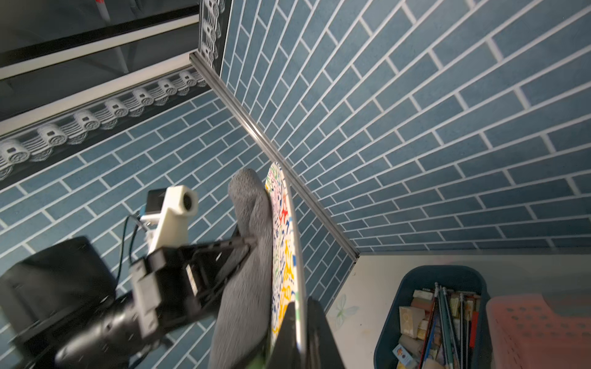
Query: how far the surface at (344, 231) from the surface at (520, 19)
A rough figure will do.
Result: Approximately 68 centimetres.
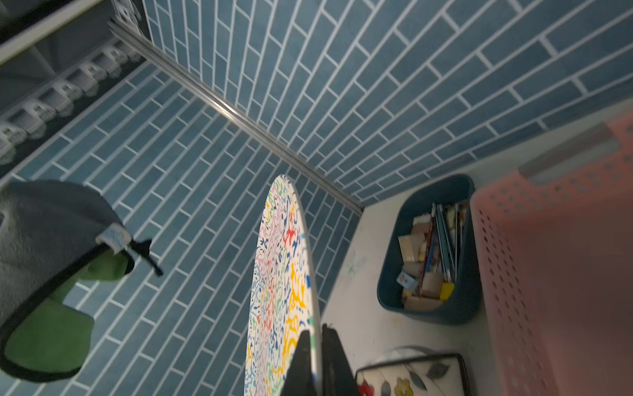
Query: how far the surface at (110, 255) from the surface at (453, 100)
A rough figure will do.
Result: Approximately 58 centimetres.
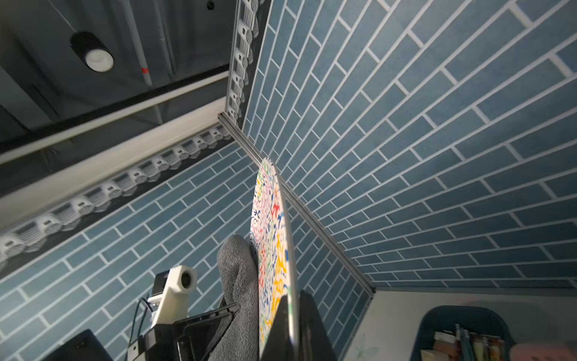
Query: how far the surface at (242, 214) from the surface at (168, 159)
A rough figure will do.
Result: Approximately 31 centimetres.
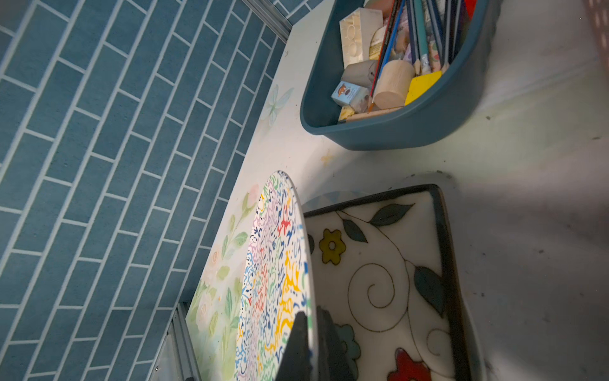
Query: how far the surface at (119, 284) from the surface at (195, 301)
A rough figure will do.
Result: Approximately 17 centimetres.
